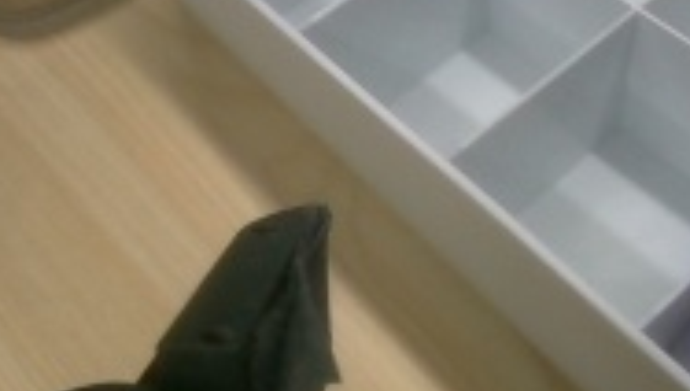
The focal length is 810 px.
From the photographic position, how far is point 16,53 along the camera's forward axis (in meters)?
0.326

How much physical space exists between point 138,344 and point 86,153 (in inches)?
3.11

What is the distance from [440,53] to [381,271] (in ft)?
0.266

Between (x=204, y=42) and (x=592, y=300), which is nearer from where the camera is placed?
(x=592, y=300)

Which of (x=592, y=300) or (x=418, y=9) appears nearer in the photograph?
(x=592, y=300)

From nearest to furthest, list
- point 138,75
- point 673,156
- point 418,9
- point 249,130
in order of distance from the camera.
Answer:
1. point 673,156
2. point 418,9
3. point 249,130
4. point 138,75

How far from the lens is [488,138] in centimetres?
20.3

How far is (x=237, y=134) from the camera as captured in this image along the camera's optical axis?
0.285 meters

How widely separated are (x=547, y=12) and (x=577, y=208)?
0.062m

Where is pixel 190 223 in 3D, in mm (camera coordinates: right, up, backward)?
(-49, -9, -270)

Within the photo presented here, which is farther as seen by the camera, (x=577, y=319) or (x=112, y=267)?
(x=112, y=267)

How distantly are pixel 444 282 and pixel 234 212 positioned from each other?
0.243ft

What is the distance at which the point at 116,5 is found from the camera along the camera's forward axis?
330 mm

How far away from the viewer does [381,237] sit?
0.829ft

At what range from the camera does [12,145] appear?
11.86 inches

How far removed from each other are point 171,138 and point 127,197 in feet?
0.085

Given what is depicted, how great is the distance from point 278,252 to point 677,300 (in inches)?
4.60

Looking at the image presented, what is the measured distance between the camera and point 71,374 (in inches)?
9.83

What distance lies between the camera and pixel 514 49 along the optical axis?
0.901 feet

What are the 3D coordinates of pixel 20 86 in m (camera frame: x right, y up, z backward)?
(-0.119, 0.040, -0.317)

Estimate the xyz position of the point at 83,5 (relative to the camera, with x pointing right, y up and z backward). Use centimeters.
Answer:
(-10.1, 7.5, -33.2)

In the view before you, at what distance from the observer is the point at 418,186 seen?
0.644 feet

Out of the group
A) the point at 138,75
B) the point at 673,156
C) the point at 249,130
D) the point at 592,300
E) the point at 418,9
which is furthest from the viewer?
the point at 138,75
